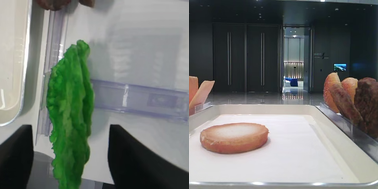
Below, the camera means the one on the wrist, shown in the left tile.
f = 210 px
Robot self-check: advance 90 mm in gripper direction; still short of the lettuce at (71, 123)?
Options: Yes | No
No
